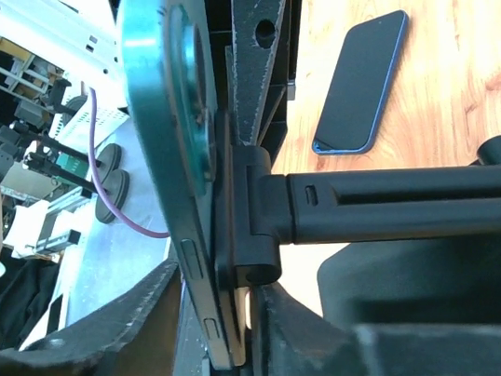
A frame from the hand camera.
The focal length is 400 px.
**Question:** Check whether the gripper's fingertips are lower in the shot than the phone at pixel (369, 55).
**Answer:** Yes.

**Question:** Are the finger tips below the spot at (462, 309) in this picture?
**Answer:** No.

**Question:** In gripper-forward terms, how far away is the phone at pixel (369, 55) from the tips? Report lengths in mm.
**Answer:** 300 mm.

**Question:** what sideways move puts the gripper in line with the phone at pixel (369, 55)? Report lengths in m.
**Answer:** Right by 0.144 m.

